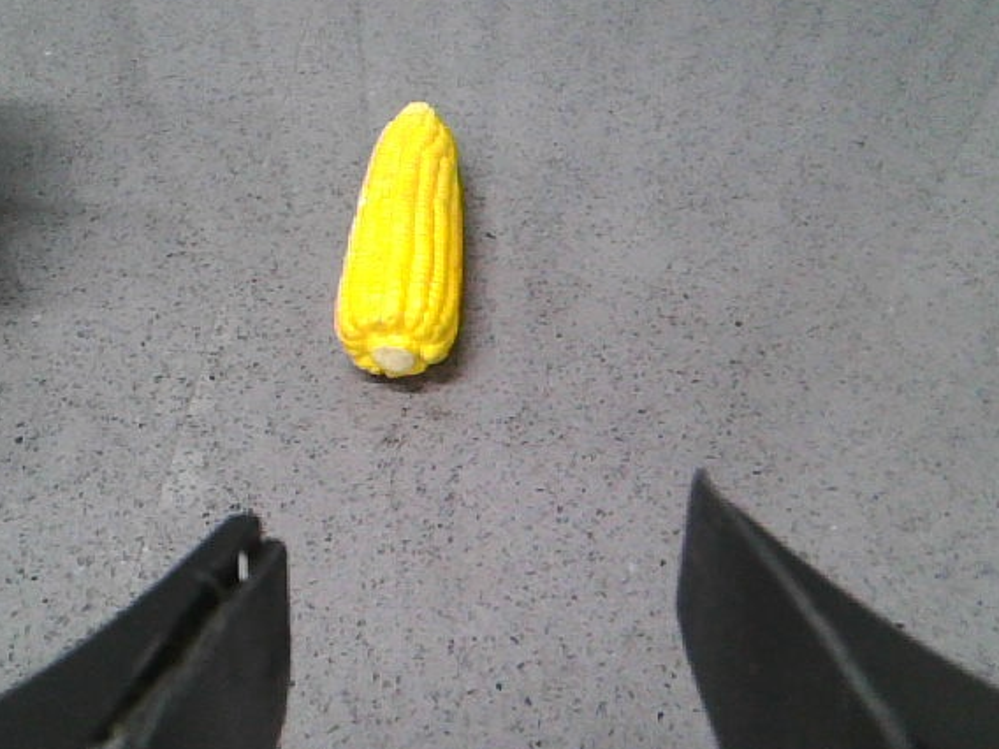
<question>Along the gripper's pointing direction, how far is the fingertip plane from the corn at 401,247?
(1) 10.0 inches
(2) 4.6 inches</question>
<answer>1</answer>
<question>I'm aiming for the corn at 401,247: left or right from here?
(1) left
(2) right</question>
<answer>1</answer>
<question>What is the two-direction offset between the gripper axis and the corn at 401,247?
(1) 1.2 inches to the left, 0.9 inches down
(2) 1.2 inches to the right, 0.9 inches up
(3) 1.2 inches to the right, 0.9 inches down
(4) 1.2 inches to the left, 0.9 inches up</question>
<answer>1</answer>
